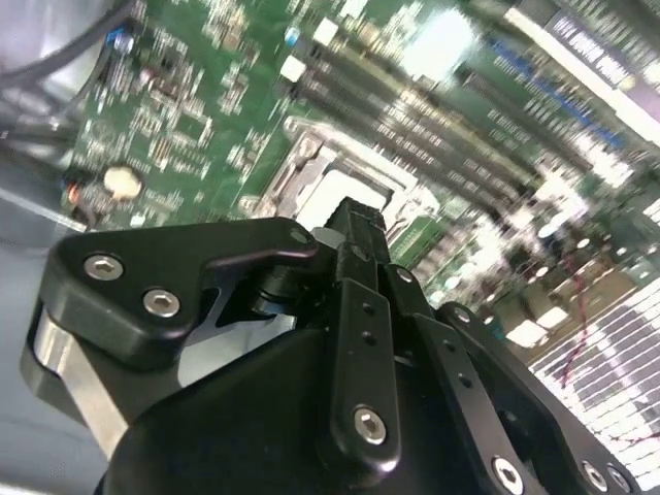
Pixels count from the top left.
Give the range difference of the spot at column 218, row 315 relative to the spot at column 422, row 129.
roughly -11.7 cm
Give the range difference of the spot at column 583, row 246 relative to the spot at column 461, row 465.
roughly 18.7 cm
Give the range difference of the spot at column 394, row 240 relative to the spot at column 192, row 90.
roughly 4.8 cm
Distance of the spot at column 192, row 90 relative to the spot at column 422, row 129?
roughly 12.1 cm
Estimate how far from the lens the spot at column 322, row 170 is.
roughly 22.6 cm
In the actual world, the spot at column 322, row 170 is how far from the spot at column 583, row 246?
roughly 17.1 cm
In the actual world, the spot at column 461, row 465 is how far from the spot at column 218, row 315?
roughly 6.2 cm
